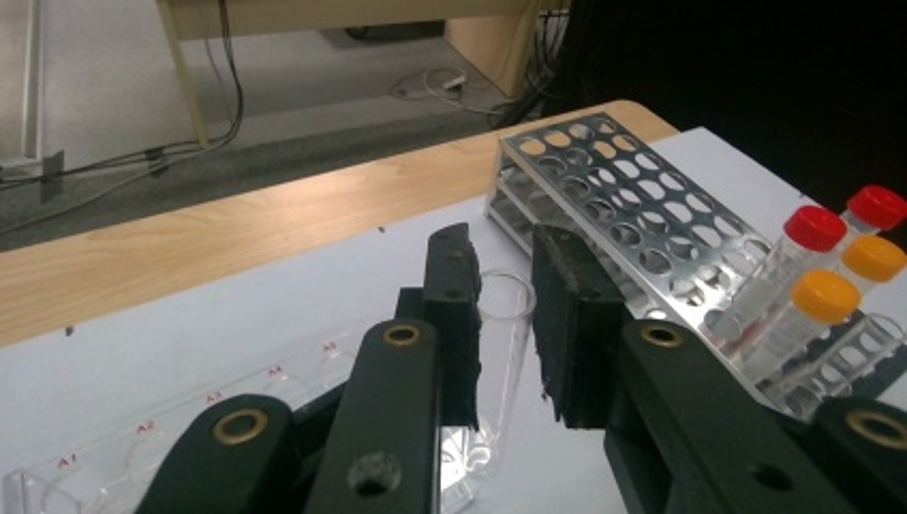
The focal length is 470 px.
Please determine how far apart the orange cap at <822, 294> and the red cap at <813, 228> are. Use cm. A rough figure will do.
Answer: I'd say 4 cm.
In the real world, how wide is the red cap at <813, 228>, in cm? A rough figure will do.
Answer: Something like 2 cm.
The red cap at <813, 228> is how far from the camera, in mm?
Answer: Approximately 201 mm.
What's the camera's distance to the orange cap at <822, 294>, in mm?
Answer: 182 mm from the camera.
